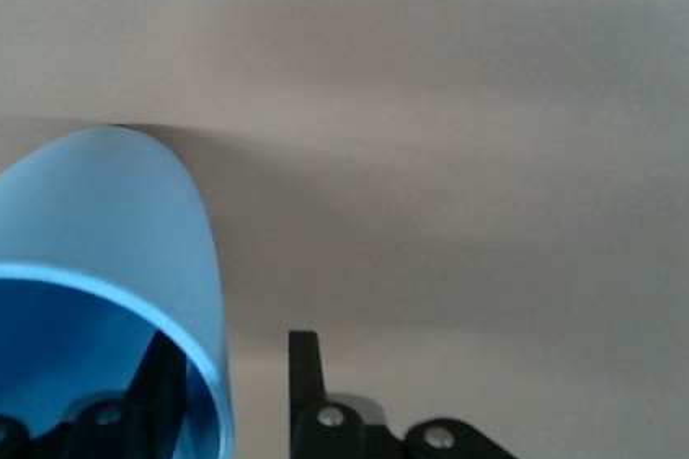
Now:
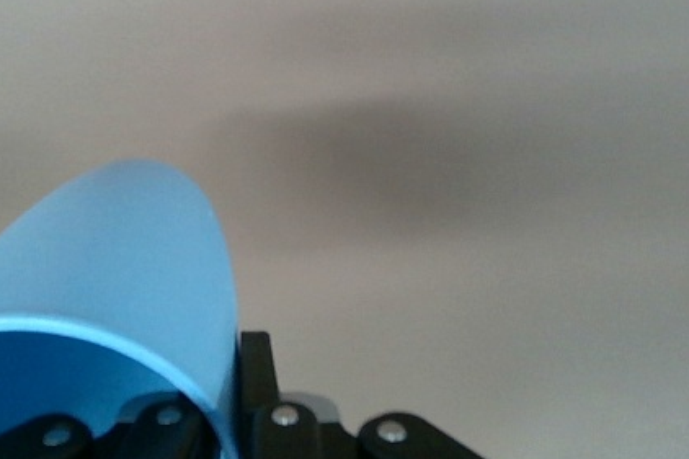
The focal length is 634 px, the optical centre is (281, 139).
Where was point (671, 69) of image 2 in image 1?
[505, 374]
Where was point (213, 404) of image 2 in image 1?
on the gripper
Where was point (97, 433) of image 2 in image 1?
on the gripper
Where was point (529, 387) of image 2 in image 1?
out of view
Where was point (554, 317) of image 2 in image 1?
out of view
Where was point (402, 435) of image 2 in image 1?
on the gripper
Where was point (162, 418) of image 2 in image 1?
on the gripper
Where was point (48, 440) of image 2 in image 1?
on the gripper
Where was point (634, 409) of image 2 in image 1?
out of view
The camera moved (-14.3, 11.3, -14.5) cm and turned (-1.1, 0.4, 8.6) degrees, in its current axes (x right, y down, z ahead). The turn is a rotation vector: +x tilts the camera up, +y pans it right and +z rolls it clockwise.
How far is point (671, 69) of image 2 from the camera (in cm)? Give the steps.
Same point in image 1: (505, 374)
Lens distortion: small
Corrected for the turn = (505, 374) rotated by (1.1, -0.4, -8.6) degrees = (530, 324)
Parallax in y = 324 - 69 = 255 px
Pixels from centre = 324 - 139 = 185 px
Depth = (focal length * move down - pixels from centre * move ahead) / parallax = (634 * 11.3 - 185 * (-14.5)) / 255 = (7164.2 - (-2682.5)) / 255 = 9846.7 / 255 = 38.6 cm
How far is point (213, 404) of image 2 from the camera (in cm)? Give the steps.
Same point in image 1: it moves with the camera, so can't triangulate
Depth ~ 11.8 cm
